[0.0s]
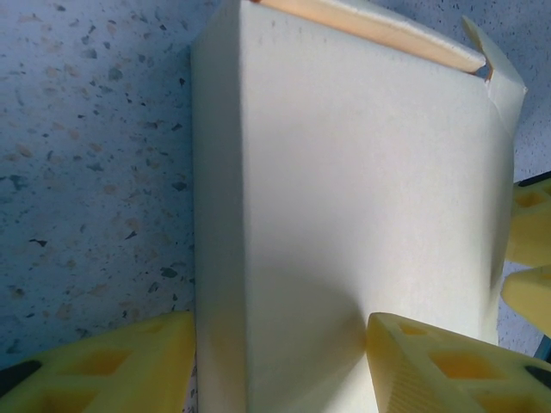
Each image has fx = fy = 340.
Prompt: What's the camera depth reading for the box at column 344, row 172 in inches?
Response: 3.3

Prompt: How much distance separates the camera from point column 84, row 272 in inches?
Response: 3.5

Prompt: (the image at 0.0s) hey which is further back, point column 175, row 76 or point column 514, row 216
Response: point column 514, row 216

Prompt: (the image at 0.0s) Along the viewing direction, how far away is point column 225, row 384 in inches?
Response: 3.3

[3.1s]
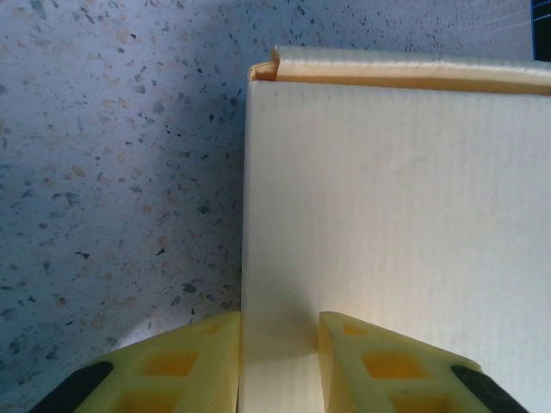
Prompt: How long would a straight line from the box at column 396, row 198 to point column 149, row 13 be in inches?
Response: 3.6

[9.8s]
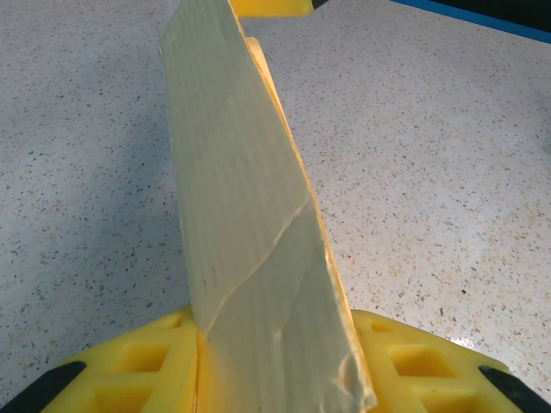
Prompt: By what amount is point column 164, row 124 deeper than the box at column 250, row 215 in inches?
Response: 9.6

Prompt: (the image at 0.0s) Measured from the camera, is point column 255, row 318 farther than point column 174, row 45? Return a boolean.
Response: false

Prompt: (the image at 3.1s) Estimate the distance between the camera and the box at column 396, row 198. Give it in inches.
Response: 3.8

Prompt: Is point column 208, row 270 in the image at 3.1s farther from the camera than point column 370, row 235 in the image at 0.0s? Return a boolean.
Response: true

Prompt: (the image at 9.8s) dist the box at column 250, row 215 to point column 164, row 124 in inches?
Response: 10.8

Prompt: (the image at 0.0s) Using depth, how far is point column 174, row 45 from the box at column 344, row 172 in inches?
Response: 2.5

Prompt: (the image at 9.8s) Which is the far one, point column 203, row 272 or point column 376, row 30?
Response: point column 376, row 30

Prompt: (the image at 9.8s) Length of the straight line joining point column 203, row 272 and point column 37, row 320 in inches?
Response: 7.5

